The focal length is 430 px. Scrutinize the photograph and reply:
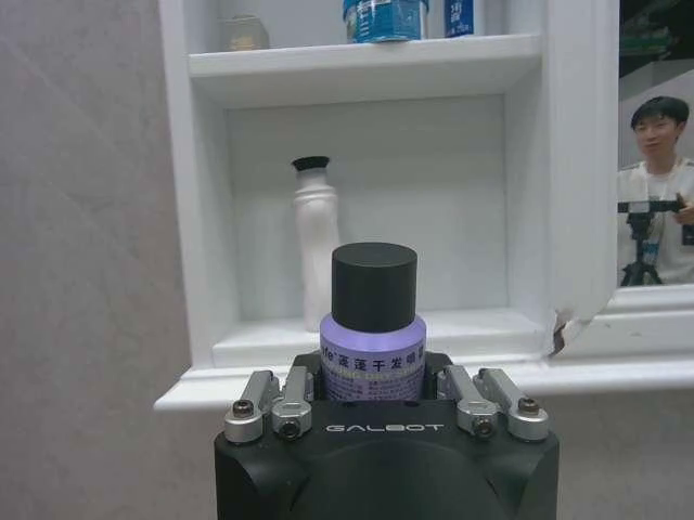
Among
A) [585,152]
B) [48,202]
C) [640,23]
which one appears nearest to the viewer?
[585,152]

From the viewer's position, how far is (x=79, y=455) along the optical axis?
45.5cm

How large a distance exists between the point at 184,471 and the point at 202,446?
1.37 inches

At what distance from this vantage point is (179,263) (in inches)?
17.17

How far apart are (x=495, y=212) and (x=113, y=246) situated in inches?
15.24

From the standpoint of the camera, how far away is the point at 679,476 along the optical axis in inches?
17.48

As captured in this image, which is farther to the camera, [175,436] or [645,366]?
[175,436]

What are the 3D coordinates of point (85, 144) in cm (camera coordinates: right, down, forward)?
(-26.7, -12.3, 43.0)

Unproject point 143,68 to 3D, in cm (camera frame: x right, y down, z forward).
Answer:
(-20.4, -19.7, 42.3)

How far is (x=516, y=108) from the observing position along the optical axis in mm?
375

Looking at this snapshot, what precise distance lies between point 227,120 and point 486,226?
10.75 inches

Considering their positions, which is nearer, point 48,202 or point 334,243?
point 334,243

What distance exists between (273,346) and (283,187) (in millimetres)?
163

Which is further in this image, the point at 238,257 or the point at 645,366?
the point at 238,257

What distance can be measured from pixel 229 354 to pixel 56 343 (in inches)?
9.38

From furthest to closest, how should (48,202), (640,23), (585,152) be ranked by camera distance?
(48,202) → (640,23) → (585,152)

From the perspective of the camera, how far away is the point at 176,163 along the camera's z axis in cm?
32.8

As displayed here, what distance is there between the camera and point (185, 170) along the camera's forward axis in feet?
1.080

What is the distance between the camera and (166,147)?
428 millimetres

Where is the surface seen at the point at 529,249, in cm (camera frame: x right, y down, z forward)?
(15.3, -1.3, 35.7)

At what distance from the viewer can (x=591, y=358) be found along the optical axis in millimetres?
318

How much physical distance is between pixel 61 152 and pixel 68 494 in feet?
1.199

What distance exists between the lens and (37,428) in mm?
454
